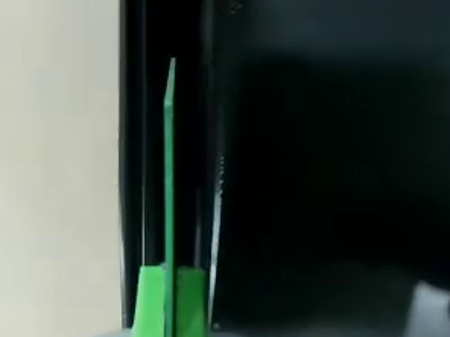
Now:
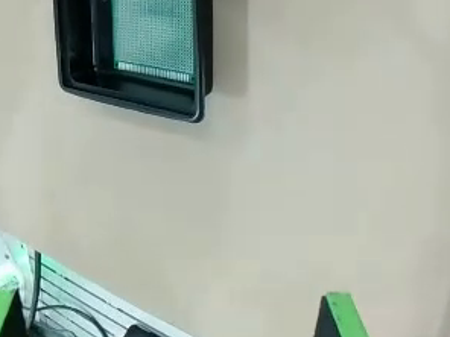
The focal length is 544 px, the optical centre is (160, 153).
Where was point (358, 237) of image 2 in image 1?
out of view
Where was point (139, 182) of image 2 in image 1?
out of view
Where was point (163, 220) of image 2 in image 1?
out of view
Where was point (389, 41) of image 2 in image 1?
out of view
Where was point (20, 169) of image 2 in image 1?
out of view
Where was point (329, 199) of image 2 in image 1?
out of view
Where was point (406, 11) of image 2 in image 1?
out of view
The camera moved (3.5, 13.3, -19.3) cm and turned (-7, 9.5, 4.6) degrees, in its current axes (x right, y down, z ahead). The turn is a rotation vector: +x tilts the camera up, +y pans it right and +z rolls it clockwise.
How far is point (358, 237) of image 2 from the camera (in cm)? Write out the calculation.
Match in image 1: out of view, so can't triangulate
Estimated depth ~ 31.7 cm
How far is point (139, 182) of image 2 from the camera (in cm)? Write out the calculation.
Match in image 1: out of view, so can't triangulate
Estimated depth ~ 44.0 cm
